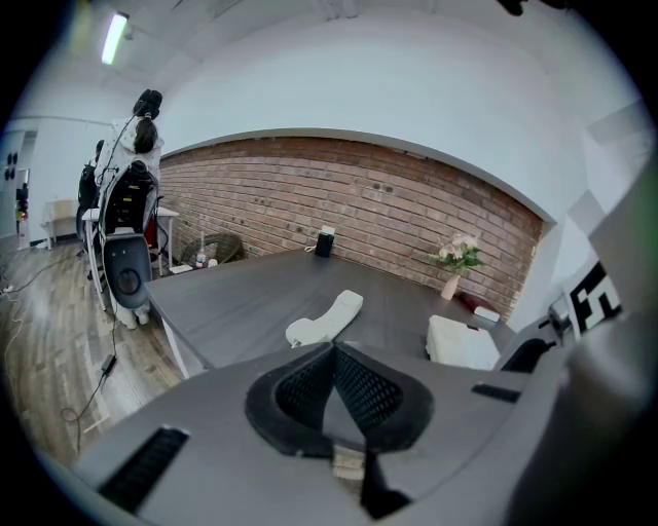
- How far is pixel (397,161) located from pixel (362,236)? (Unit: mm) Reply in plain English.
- The 3D distance between pixel (397,161) and pixel (362,236) comes to 471 mm.
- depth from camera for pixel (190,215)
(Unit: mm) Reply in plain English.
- Pixel (190,215) has a depth from the camera of 1287 mm.
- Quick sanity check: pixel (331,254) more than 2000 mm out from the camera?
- no
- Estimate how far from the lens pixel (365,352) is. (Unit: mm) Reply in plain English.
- Pixel (365,352) is at a depth of 89 mm.
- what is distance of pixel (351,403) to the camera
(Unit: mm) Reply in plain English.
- The distance between the lens and pixel (351,403) is 78 mm.
